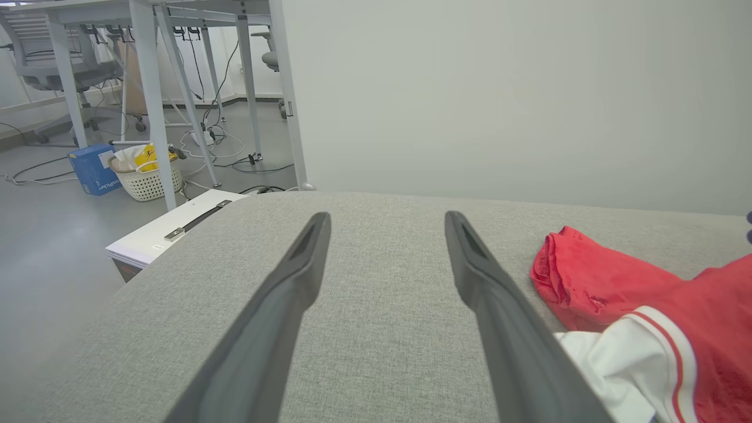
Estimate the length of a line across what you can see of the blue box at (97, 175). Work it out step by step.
True span ≈ 21.5 cm
Edges: (89, 147), (103, 192)
Apparent span = √((103 − 89)² + (192 − 147)²) = 47 px
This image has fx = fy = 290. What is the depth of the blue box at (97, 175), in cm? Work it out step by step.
Depth = focal length × true span / apparent span = 290 × 21.5 / 47 = 132.7 cm
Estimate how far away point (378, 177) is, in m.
0.722
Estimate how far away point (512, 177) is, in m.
0.648
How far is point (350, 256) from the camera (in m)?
0.321
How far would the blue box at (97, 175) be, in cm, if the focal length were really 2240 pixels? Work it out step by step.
Depth = focal length × true span / apparent span = 2240 × 21.5 / 47 = 1024.7 cm
